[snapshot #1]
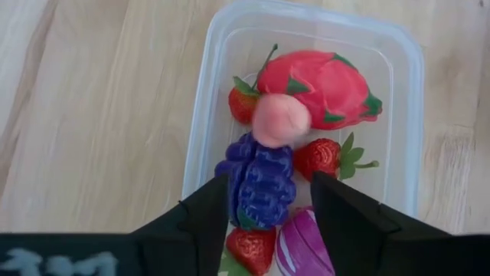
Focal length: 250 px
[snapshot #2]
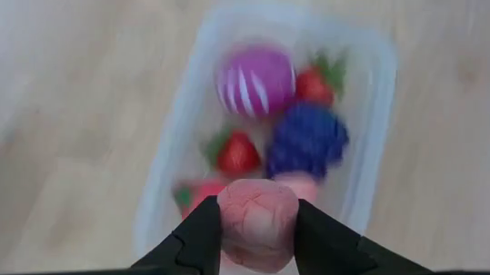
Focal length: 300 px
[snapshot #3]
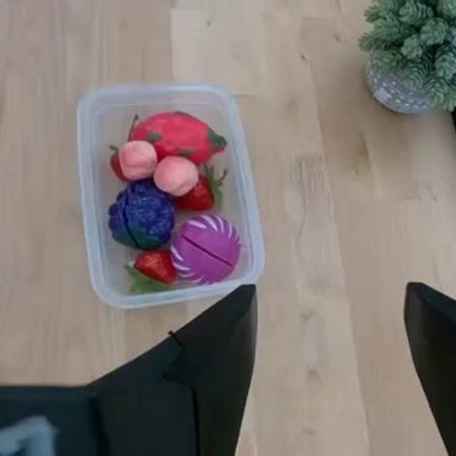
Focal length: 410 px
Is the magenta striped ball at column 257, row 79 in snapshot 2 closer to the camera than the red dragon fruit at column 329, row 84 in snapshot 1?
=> No
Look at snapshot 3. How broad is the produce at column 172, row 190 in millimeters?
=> 31 millimetres
